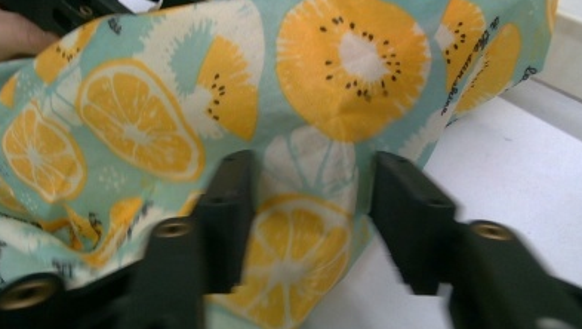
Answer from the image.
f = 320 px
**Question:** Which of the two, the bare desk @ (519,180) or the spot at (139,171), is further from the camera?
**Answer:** the bare desk @ (519,180)

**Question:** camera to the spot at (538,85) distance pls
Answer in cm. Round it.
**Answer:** ~18 cm

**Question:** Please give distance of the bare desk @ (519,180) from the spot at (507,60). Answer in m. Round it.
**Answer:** ~0.05 m

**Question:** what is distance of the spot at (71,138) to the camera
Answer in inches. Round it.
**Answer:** ~5 in

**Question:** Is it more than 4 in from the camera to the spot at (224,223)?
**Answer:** no

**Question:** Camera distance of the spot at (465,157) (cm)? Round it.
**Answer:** ~16 cm

